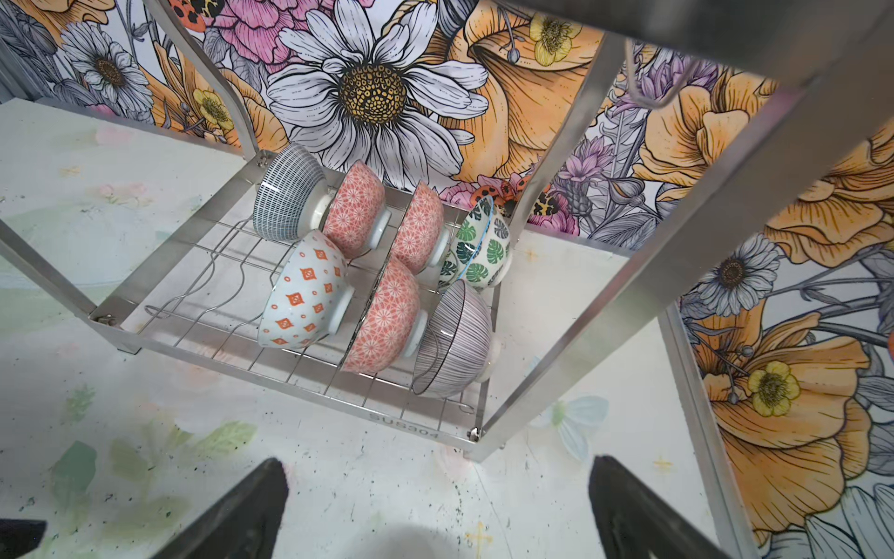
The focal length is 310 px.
Where in the image can you see an orange diamond bowl?
305,290
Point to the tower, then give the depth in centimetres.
not in view
